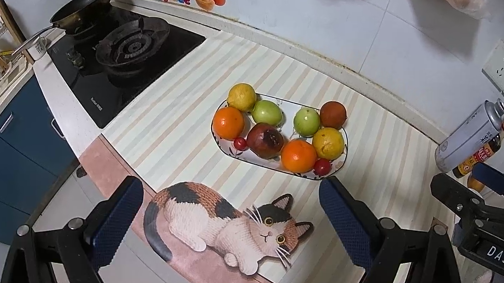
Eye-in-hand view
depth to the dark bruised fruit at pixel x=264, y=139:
36.0 cm
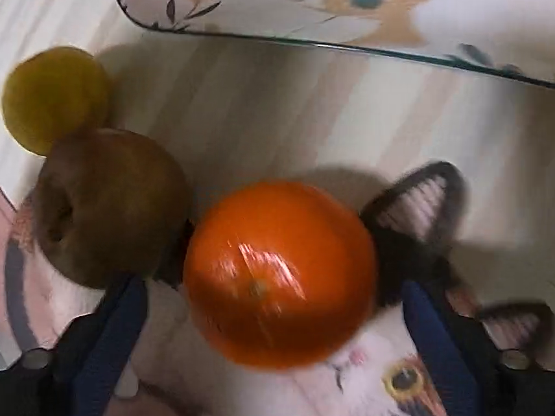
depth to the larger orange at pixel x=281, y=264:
10.8 cm
